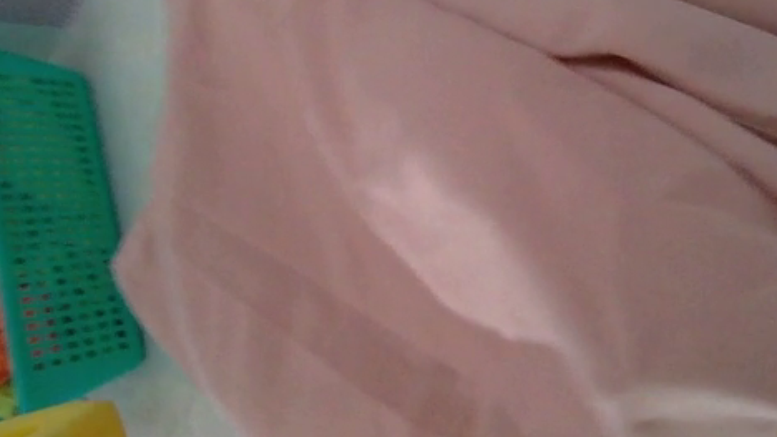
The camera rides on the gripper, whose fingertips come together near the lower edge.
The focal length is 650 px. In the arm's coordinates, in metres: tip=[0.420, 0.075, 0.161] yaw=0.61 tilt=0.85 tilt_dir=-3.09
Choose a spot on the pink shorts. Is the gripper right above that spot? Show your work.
Pink shorts: at (548, 218)
Going straight down, the gripper lands at: (708, 317)
Offset right in the picture ≈ -0.050 m
Offset up in the picture ≈ 0.021 m
Picture right, in the arm's axes = (cos(yaw), sin(yaw)) = (cos(0.61), sin(0.61)) = (0.820, 0.573)
Picture up, in the arm's axes = (-sin(yaw), cos(yaw)) = (-0.573, 0.820)
Move = offset right · picture right + offset up · picture up = -0.050 · (0.820, 0.573) + 0.021 · (-0.573, 0.820) = (-0.053, -0.011) m
Target = tip + move = (0.420, 0.075) + (-0.053, -0.011) = (0.367, 0.064) m
Length of the move = √((-0.053)² + (-0.011)²) = 0.054 m
Lined up (within 0.02 m)? 0.054 ≥ 0.02, so no
